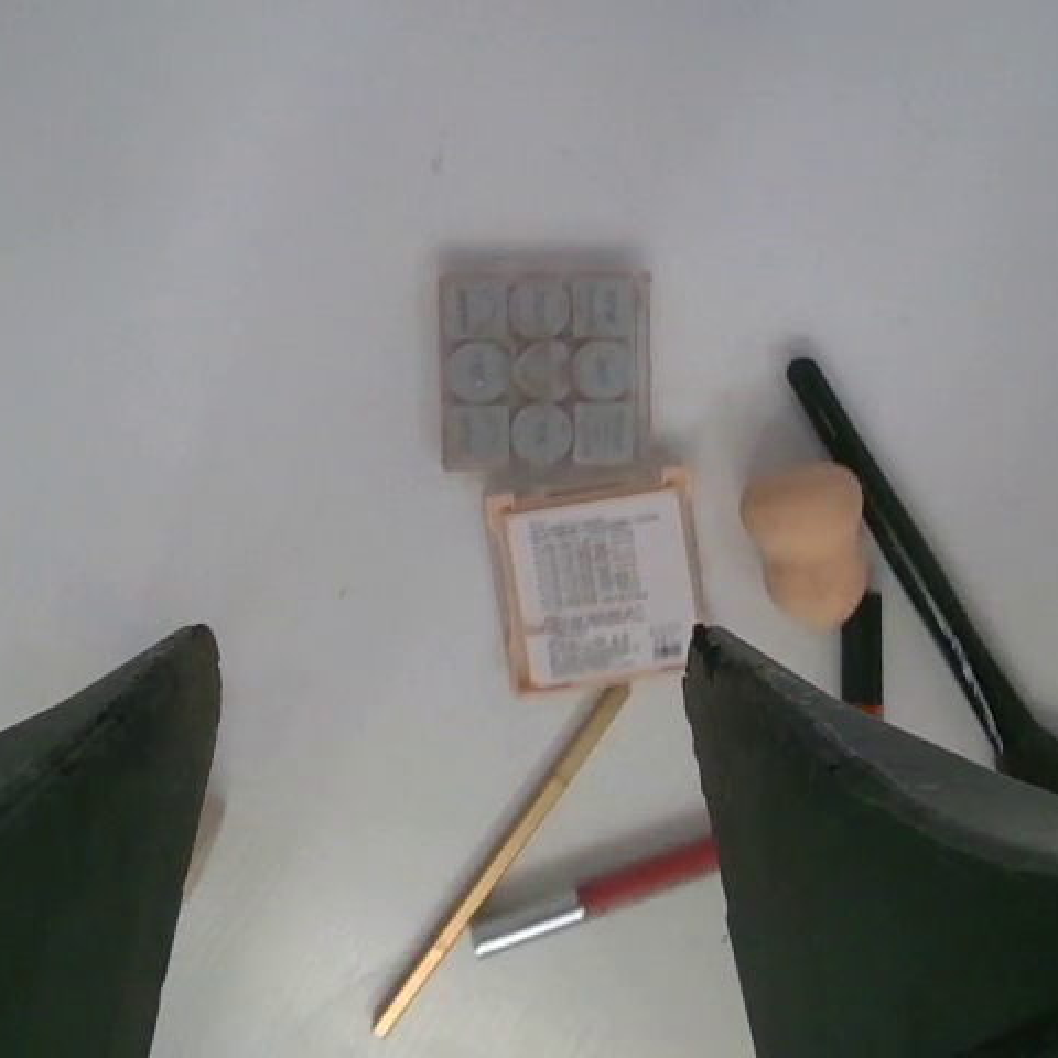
1. Going sideways from the right border of the picture to the beige sponge, would the path cross the grey palette's horizontal position?
(a) yes
(b) no
(b)
2. Suppose the red lip stick near column 616, row 893 is pushed on its left side, camera view. Does it slide toward the beige sponge?
(a) no
(b) yes
(b)
3. If the screen darkens row by row starting at the bottom, which of the beige sponge or the gold stick near column 505, row 856 goes dark first?
(a) the beige sponge
(b) the gold stick
(b)
